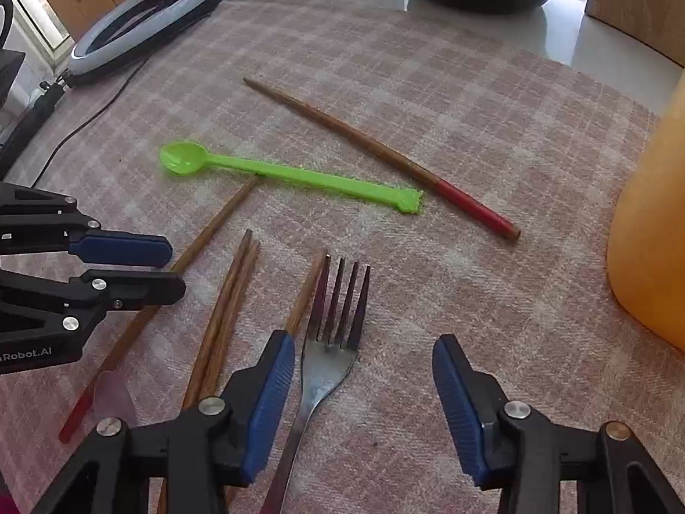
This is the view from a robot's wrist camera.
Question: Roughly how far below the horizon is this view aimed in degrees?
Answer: 64

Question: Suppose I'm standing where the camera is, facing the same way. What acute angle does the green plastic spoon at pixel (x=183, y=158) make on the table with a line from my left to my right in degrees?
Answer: 21

